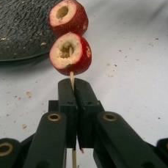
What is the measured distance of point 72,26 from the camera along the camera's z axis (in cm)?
9.7

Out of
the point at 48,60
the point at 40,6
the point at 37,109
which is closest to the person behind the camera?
the point at 37,109

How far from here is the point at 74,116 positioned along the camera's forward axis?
78 millimetres

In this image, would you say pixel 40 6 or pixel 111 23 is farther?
pixel 111 23

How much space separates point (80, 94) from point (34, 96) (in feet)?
0.309

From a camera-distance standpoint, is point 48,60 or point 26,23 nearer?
point 48,60

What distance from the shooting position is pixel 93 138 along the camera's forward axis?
7.8cm

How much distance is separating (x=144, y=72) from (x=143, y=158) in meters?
0.178

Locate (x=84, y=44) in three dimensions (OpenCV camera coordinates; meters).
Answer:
(0.000, -0.022, 0.090)

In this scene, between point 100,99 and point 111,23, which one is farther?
point 111,23

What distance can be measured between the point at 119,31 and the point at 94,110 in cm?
21.6

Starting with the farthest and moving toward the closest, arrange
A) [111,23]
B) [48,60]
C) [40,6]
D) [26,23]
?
1. [111,23]
2. [40,6]
3. [26,23]
4. [48,60]

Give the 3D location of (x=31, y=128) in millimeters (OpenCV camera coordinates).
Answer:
(-49, 42, 145)

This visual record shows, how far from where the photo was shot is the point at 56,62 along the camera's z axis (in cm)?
9.3

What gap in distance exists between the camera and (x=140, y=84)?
0.203 meters

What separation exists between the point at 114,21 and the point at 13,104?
0.700ft

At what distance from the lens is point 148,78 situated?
21.1 centimetres

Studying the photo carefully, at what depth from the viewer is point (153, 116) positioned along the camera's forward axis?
7.06 inches

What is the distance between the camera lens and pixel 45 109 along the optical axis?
16.0 centimetres

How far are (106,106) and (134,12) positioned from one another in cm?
21.3

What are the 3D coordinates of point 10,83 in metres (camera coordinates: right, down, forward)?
(-0.083, -0.001, 0.169)

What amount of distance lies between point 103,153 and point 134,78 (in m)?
0.151

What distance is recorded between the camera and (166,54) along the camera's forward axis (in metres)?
0.246
